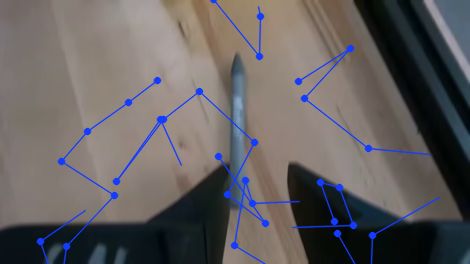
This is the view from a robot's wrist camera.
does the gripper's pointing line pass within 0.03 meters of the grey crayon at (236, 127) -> Yes.
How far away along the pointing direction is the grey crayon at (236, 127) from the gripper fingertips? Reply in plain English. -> Close to 0.031 meters.
